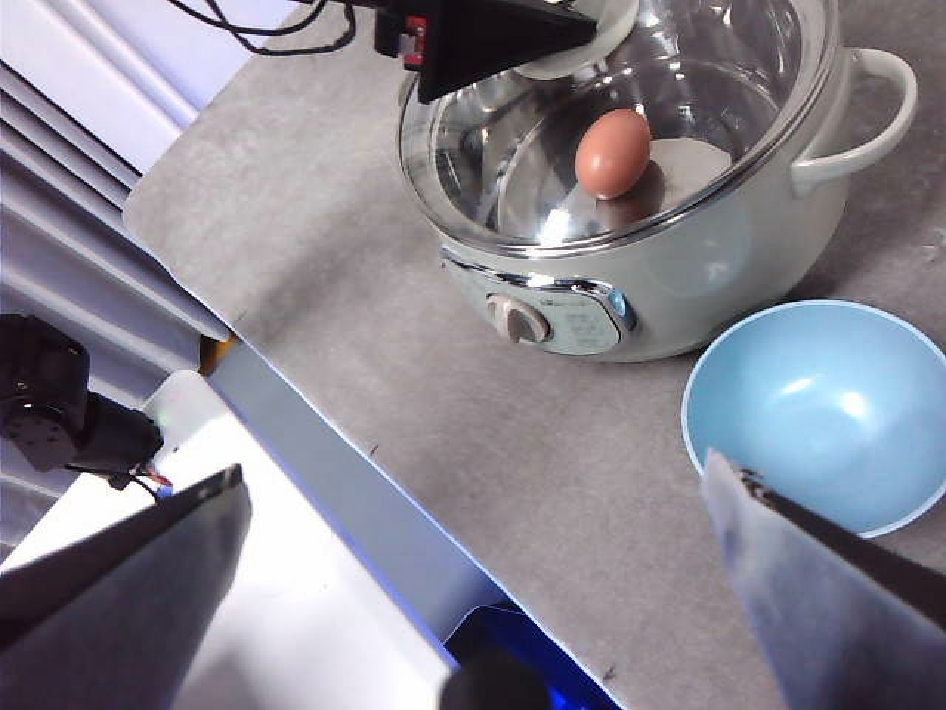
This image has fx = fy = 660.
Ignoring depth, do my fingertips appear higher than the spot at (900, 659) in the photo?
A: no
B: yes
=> B: yes
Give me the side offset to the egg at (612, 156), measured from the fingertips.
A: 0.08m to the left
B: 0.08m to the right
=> B: 0.08m to the right
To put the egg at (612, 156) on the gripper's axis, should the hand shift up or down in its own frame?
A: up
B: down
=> A: up
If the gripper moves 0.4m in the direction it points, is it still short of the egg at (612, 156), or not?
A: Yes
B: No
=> B: No
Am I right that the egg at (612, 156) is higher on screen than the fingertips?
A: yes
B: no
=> A: yes
